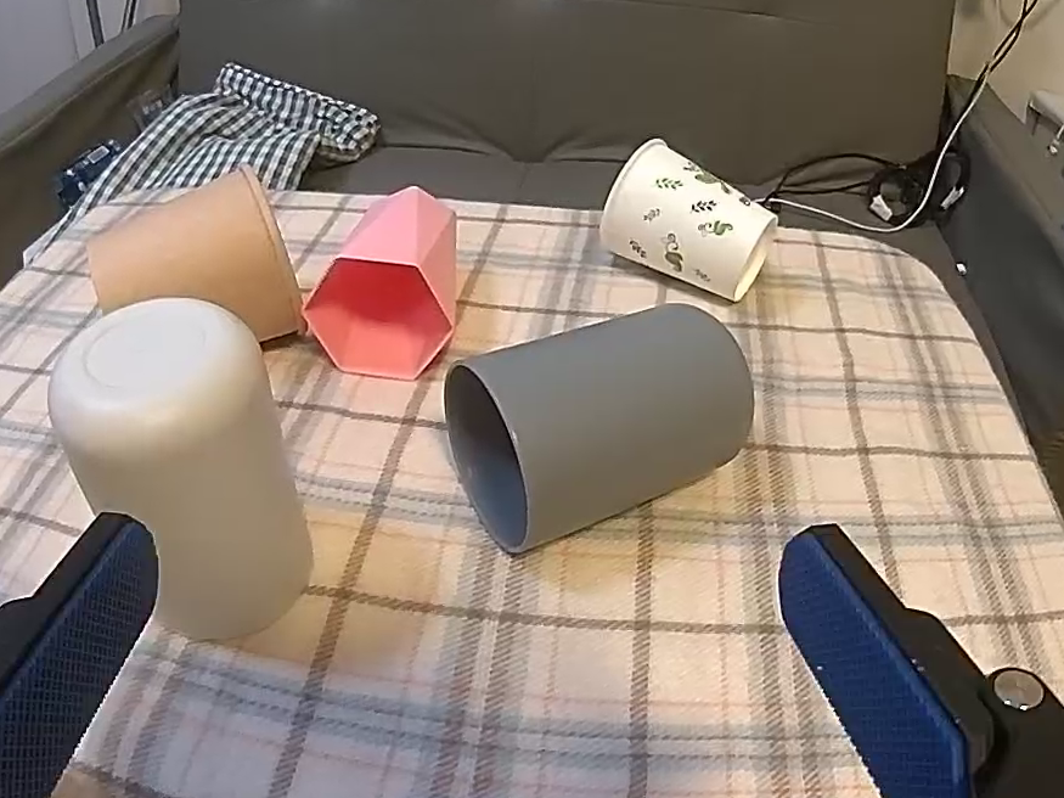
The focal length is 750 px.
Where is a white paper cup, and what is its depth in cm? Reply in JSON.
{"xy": [670, 217], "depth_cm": 37.7}
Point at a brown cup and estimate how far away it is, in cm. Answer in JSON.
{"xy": [212, 243], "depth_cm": 31.3}
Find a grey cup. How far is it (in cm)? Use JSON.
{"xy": [569, 431], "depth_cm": 23.4}
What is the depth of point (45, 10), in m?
1.240
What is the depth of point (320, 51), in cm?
103.3
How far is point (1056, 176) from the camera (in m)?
0.676
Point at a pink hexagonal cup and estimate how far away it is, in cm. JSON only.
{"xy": [381, 309], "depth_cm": 36.0}
